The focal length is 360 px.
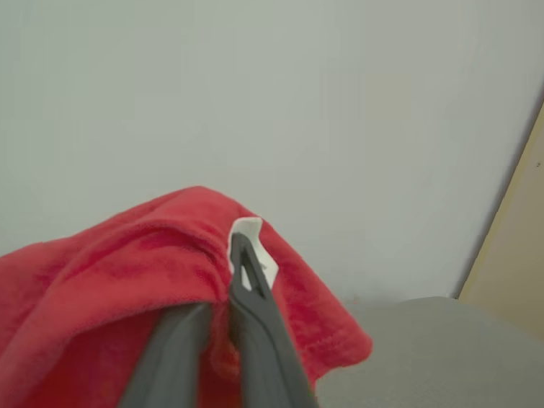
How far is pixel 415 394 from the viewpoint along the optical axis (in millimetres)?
418

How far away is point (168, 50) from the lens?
43.9cm

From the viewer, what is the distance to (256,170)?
0.570 metres

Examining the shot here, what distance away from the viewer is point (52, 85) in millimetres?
376

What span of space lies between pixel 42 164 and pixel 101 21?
180mm

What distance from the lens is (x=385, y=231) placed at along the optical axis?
0.815 m

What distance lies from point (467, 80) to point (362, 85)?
247 millimetres

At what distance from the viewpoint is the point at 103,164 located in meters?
0.434

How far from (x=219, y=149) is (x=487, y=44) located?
57.8 cm

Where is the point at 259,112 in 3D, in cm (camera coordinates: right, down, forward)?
(-2.1, -13.7, 53.9)

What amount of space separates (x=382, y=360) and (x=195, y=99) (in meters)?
0.427

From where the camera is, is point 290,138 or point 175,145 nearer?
point 175,145

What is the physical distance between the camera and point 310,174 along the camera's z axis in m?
0.635

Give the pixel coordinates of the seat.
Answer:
(450,381)

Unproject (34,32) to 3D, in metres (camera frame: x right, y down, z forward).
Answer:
(-0.254, -0.186, 0.352)

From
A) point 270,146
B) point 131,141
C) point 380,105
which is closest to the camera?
point 131,141

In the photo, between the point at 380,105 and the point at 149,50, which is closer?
the point at 149,50

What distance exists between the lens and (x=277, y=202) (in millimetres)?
614
